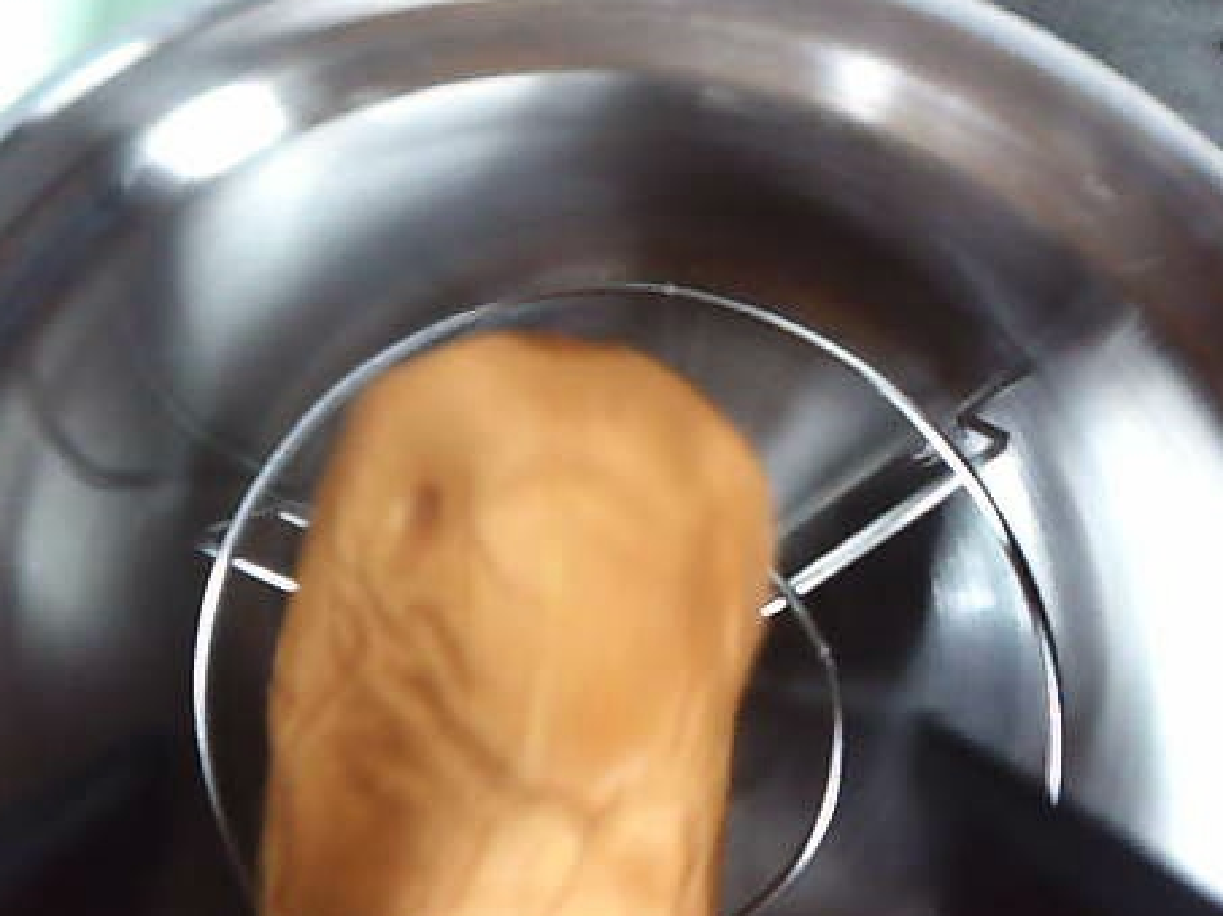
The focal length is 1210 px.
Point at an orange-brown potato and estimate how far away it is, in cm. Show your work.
Position in the image: (506, 717)
Edges: (268, 709), (727, 780)
Apparent span = √((727 - 268)² + (780 - 709)²) = 464 px
Actual span ≈ 4.4 cm
Depth = focal length × actual span / apparent span = 1210 × 4.4 / 464 = 11.5 cm
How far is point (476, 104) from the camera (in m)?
0.115
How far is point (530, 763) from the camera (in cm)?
10.8
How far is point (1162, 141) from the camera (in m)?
0.097
